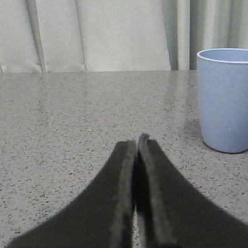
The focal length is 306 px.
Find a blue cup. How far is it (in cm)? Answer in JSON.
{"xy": [233, 99], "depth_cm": 31.0}
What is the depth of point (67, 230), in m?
0.061
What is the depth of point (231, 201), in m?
0.262
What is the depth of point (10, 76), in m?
0.658
